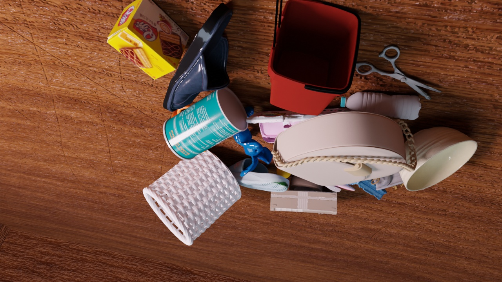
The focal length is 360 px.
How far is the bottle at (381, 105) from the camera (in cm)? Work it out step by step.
Edge pixels: (341, 100), (420, 109)
True size ≈ 14.7 cm
Size in the image = √((420 − 341)² + (109 − 100)²) = 80 px
Depth = focal length × true size ÷ size in the image = 360 × 14.7 ÷ 80 = 66.2 cm
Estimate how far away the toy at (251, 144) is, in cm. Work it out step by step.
Edge pixels: (245, 107), (268, 164)
True size ≈ 14.0 cm
Size in the image = √((268 − 245)² + (164 − 107)²) = 61 px
Depth = focal length × true size ÷ size in the image = 360 × 14.0 ÷ 61 = 82.6 cm
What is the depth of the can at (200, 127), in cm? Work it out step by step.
Edge pixels: (167, 145), (242, 105)
True size ≈ 17.6 cm
Size in the image = √((242 − 167)² + (145 − 105)²) = 85 px
Depth = focal length × true size ÷ size in the image = 360 × 17.6 ÷ 85 = 74.5 cm
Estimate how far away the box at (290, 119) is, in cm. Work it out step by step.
Edge pixels: (247, 118), (348, 111)
True size ≈ 20.5 cm
Size in the image = √((348 − 247)² + (118 − 111)²) = 101 px
Depth = focal length × true size ÷ size in the image = 360 × 20.5 ÷ 101 = 73.1 cm
